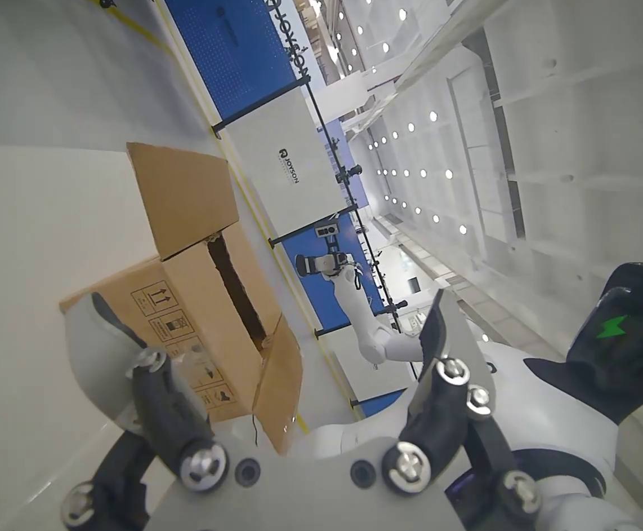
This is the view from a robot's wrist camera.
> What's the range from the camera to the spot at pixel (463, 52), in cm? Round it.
489 centimeters
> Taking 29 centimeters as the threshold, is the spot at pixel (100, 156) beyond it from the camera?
yep
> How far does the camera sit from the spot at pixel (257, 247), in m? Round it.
2.95 meters
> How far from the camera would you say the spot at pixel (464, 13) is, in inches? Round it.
154 inches
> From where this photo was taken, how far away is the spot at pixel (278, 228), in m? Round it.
3.35 meters
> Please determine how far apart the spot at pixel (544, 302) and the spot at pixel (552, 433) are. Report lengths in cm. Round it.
632 centimeters
